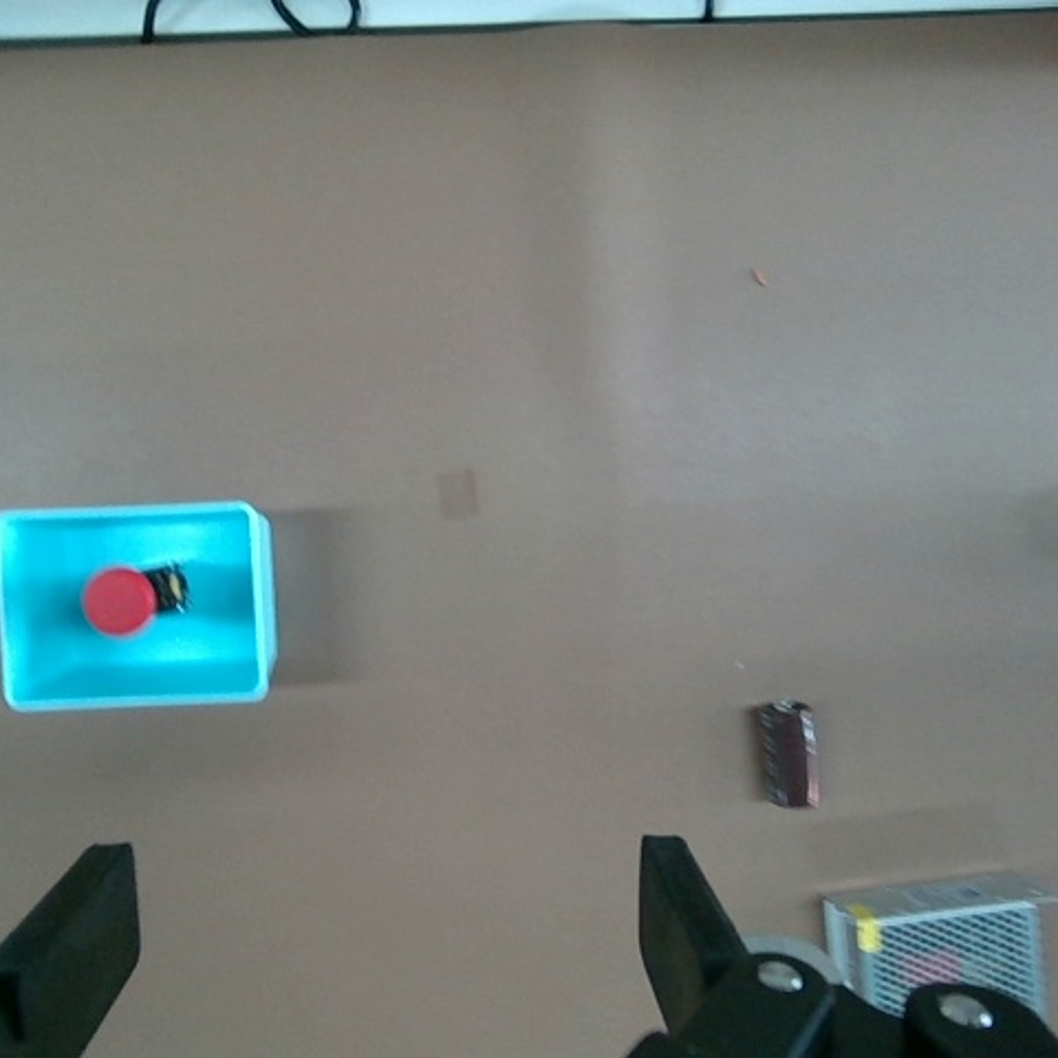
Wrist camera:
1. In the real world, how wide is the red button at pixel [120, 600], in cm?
approx. 3.8cm
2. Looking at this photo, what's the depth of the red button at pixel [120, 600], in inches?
approx. 18.0in
